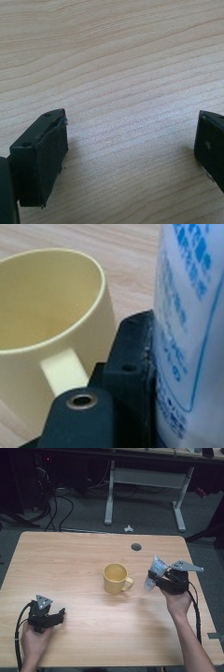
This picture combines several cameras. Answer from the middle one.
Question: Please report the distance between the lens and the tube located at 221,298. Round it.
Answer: 2 in

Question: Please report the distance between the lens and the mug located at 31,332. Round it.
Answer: 10 in

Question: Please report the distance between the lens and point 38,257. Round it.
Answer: 9 in

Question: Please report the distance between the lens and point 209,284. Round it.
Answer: 2 in

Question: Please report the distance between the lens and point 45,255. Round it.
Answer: 9 in

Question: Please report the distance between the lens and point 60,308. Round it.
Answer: 10 in

